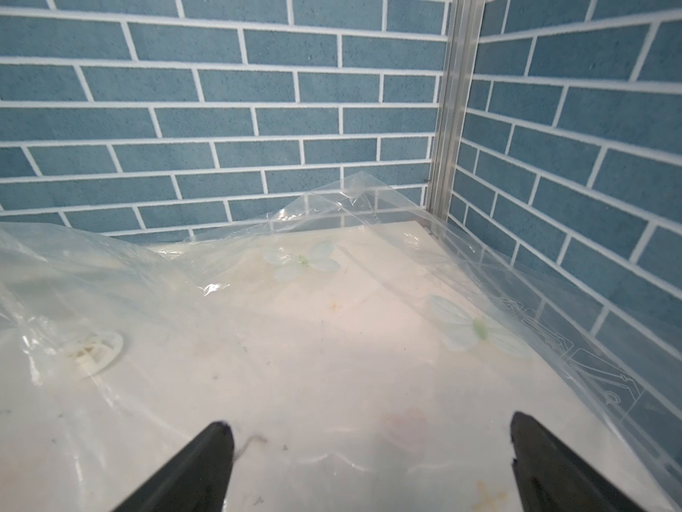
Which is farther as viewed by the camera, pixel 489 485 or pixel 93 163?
pixel 93 163

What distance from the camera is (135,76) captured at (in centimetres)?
38.6

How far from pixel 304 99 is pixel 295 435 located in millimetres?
388

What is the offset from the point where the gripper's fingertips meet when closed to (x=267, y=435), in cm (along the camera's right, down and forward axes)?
(-6.2, 7.2, 12.4)

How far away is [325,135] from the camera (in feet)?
1.452

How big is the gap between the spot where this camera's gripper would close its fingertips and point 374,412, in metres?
0.150

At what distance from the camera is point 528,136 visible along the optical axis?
0.348 m

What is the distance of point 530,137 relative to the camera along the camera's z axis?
345 millimetres

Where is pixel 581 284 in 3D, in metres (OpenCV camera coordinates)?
(0.269, 0.030, 0.300)

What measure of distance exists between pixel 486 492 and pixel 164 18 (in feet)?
1.767

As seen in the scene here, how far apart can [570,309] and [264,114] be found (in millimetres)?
456

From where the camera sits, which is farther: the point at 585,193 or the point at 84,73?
the point at 84,73

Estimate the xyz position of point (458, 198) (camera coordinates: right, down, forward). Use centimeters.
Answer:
(21.2, -9.5, 50.1)

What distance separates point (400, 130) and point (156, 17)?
1.089ft

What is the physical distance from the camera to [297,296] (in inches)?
13.72

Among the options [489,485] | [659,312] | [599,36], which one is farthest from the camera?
[599,36]

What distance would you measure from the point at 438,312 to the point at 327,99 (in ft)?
1.034

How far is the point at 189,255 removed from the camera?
0.429 meters

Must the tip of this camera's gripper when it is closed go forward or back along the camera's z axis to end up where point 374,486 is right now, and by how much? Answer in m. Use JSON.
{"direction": "forward", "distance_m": 0.093}

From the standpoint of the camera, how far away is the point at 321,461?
201 millimetres

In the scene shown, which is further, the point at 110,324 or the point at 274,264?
the point at 274,264

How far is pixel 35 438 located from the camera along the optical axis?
22.4 cm

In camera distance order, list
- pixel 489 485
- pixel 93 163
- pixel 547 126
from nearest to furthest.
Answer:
pixel 489 485
pixel 547 126
pixel 93 163

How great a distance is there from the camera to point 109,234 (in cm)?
47.8

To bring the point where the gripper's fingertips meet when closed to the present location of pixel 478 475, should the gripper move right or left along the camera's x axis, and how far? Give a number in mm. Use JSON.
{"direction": "right", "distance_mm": 87}

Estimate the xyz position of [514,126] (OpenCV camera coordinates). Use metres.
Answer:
(0.230, -0.159, 0.367)

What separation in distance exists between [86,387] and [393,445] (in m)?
0.259
